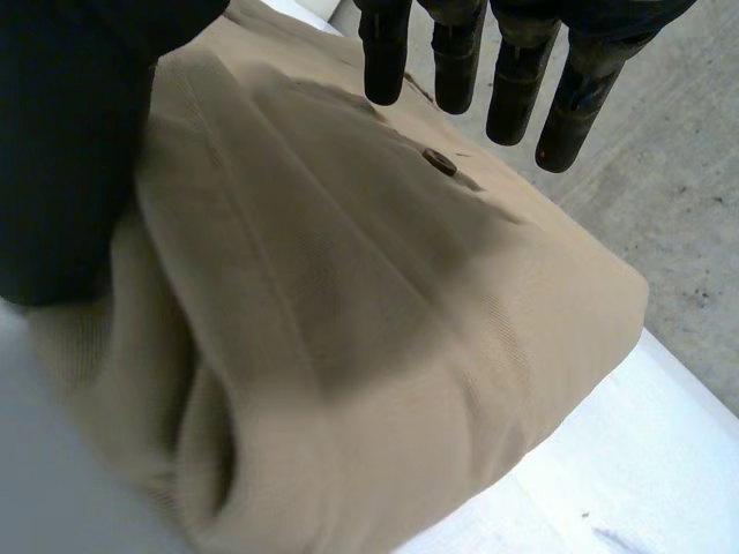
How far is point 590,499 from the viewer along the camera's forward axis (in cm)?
17.7

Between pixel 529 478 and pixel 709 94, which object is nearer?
pixel 529 478

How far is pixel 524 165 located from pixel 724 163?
24.1 centimetres

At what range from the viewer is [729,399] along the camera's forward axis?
0.549 meters

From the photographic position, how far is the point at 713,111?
55.1 centimetres

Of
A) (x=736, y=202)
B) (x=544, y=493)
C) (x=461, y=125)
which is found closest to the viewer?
(x=544, y=493)

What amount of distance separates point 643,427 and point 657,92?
49.5 centimetres

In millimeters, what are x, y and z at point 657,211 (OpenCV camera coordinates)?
(381, -80, 587)

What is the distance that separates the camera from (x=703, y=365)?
0.563 m

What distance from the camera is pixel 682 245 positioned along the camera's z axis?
57.2 centimetres

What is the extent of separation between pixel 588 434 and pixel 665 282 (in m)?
0.465

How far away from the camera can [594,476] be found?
192 millimetres

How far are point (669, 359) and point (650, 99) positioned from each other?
333 millimetres

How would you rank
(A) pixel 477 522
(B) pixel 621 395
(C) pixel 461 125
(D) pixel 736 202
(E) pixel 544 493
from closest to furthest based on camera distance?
(A) pixel 477 522 → (E) pixel 544 493 → (B) pixel 621 395 → (D) pixel 736 202 → (C) pixel 461 125

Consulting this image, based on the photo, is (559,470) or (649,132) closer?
(559,470)

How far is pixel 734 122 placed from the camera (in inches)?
21.23

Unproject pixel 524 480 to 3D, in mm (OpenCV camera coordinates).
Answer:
(56, 73, 159)

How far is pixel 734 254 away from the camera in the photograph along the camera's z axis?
0.543 m

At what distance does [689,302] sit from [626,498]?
480mm

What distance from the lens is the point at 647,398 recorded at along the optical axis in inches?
12.96

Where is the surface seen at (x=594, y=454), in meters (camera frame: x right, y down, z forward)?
(0.105, 0.083, 0.208)

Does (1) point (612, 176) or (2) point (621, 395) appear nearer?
(2) point (621, 395)

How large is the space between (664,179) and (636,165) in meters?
0.038
